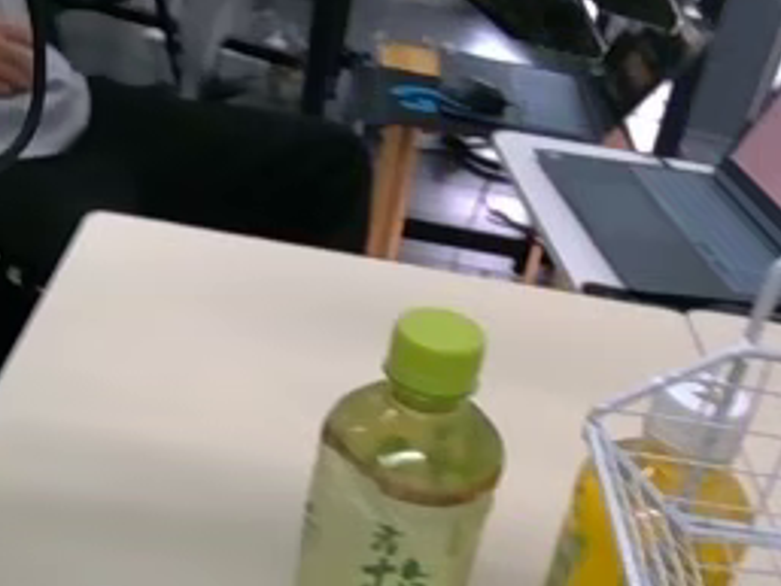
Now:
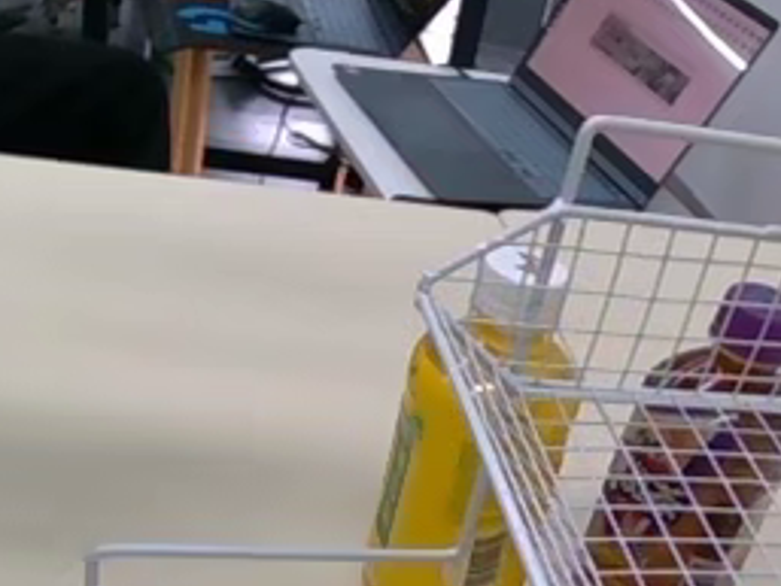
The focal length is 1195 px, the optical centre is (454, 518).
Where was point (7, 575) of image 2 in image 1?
out of view
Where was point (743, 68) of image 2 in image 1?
out of view
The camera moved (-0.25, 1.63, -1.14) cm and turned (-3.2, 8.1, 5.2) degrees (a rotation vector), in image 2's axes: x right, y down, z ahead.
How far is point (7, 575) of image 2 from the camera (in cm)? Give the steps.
Same point in image 1: out of view, so can't triangulate
Estimated depth ≈ 42.3 cm
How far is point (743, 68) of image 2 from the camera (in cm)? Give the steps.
Same point in image 1: out of view, so can't triangulate
Estimated depth ≈ 112.4 cm
